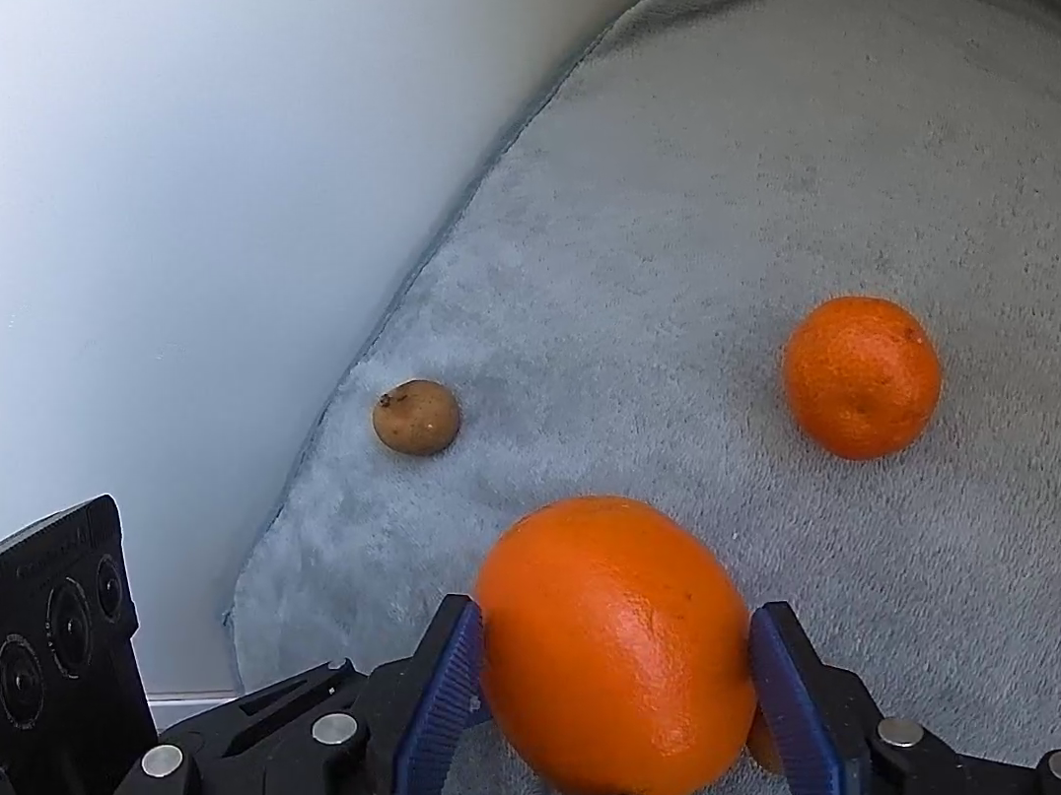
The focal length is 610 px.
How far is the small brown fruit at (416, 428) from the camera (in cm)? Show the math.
True size: about 2.6 cm
Opposite edges: (416, 379), (416, 455)
Size in the image = 455 - 379 = 76 px
Depth = focal length * true size / size in the image = 610 * 2.6 / 76 = 20.9 cm
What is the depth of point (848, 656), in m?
0.134
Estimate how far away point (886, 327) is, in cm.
11.5
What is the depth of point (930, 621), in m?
0.125
